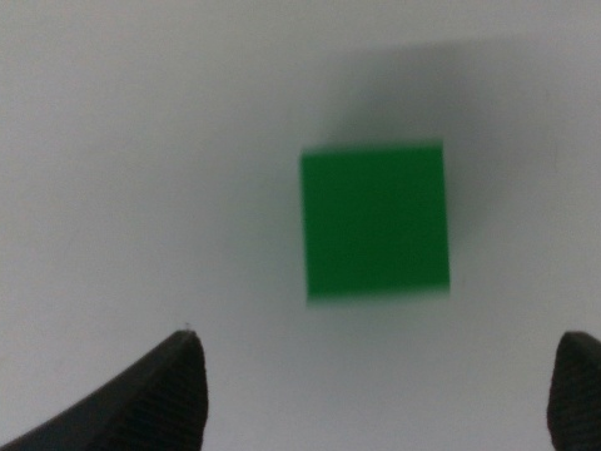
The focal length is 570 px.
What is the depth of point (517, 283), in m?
0.253
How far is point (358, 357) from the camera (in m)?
0.252
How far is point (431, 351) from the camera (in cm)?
25.4
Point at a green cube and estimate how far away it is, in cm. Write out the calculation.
Pixel: (373, 186)
Opposite edges: (370, 146), (379, 292)
Span in pixels = sqrt((379 - 370)^2 + (292 - 146)^2) = 146 px
True span ≈ 4.8 cm
Depth = focal length * true span / span in pixels = 570 * 4.8 / 146 = 18.7 cm
